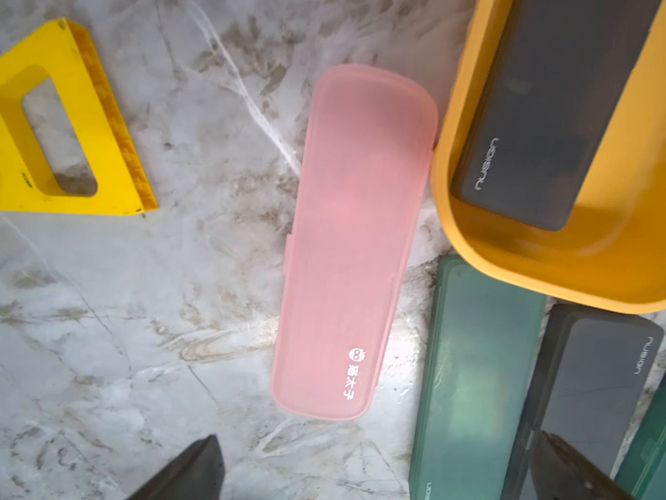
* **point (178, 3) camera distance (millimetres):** 202
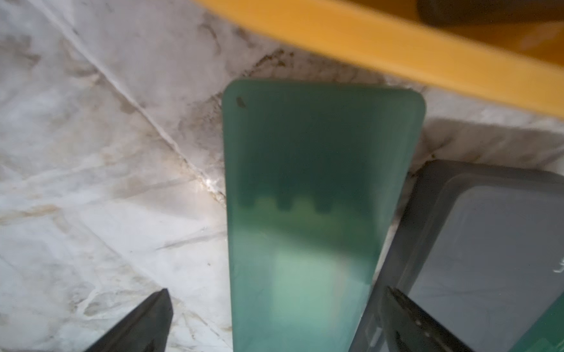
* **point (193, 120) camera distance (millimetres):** 99
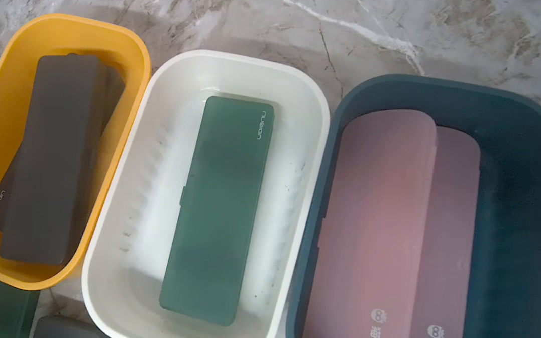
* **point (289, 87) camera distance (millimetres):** 318
